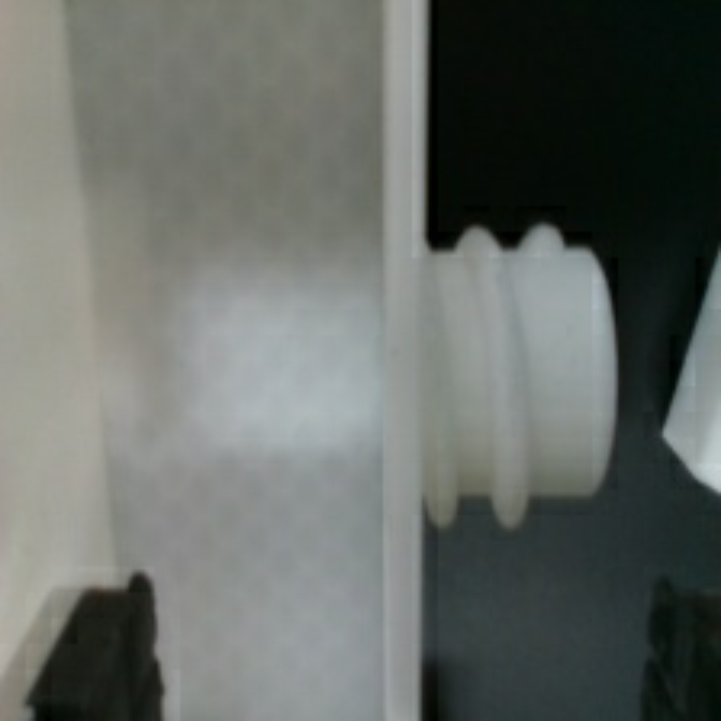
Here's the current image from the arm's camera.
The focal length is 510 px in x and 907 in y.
The distance between the lens and the spot at (x=323, y=78) is 9.5 cm.
The camera depth at the spot at (x=638, y=671) is 11.5 cm.
The range from the camera to the ribbed white peg at (x=532, y=371) is 6.8 cm.
Weighing the spot at (x=49, y=552) against the spot at (x=423, y=671) for camera distance, the nearer is the spot at (x=49, y=552).
